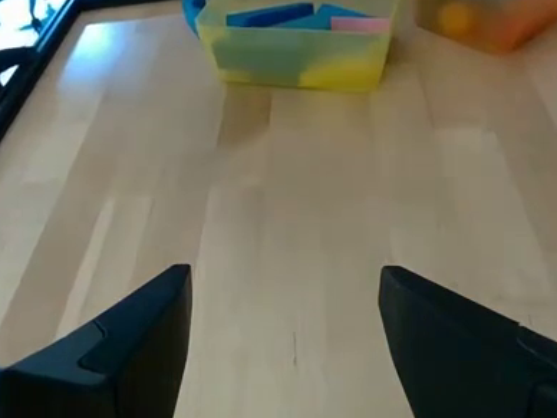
Operator: From the camera's viewpoint, is the surface at column 164, row 211 closer in than the surface at column 392, row 279?
A: No
B: Yes
Robot: A
Operator: Which is farther from the spot the photo was taken from, the surface at column 475, row 13 or the surface at column 549, row 148?
A: the surface at column 549, row 148
B: the surface at column 475, row 13
Robot: B
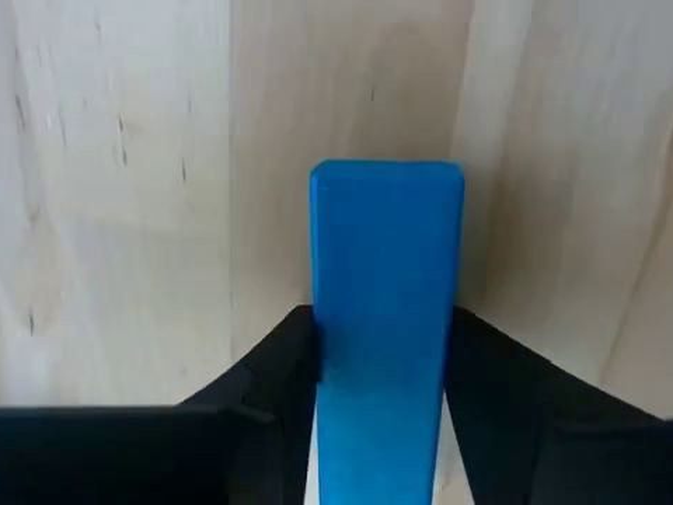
Operator: Which is farther from the spot the photo was taken from, the surface at column 446, row 268 or the surface at column 246, row 330?
A: the surface at column 446, row 268
B: the surface at column 246, row 330
Robot: B
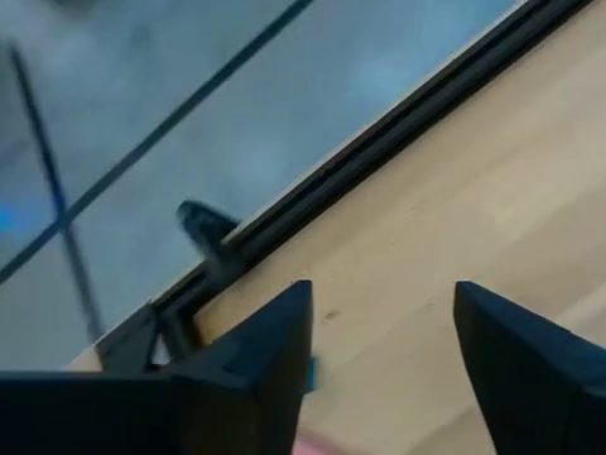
Operator: Which is farther from the spot the photo was taken from, the surface at column 403, row 72 or the surface at column 360, row 194?
A: the surface at column 360, row 194
B: the surface at column 403, row 72
Robot: B
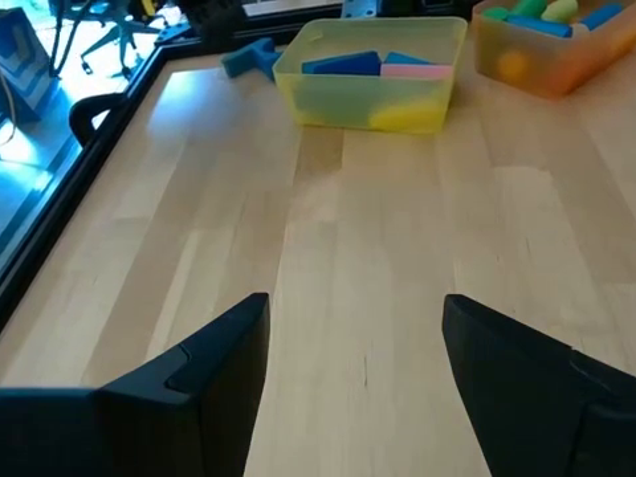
Operator: Which is farther from the spot the photo was taken from, the surface at column 44, row 228 or the surface at column 547, row 244?
A: the surface at column 547, row 244
B: the surface at column 44, row 228
Robot: B
